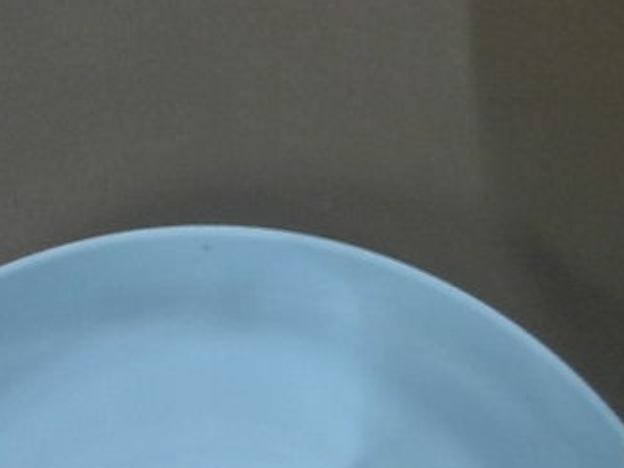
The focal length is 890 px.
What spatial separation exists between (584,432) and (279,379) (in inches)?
2.25

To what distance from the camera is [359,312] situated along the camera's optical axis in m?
0.166

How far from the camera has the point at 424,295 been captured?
0.160 metres

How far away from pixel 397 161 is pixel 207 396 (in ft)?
0.198

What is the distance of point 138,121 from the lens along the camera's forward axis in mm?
178

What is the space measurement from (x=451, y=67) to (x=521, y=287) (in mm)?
47

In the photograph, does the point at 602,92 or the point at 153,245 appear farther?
the point at 602,92

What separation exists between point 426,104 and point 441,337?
4.8 cm

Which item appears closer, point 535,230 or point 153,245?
point 153,245

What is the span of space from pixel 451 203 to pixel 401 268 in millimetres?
28

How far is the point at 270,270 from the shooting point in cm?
16.2

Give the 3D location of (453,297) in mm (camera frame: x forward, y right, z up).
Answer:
(158, 25, -11)

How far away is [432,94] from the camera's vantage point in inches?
7.13

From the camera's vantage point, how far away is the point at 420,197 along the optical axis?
0.591 feet

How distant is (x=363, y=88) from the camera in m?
0.181

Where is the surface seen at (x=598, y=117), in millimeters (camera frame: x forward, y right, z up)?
(183, 58, 24)

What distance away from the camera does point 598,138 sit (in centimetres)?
18.2

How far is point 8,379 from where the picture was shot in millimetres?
167

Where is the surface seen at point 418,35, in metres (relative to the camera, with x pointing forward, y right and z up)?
(0.182, 0.022, 0.040)

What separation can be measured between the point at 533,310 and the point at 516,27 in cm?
5.8

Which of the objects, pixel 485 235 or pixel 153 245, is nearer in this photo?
pixel 153 245
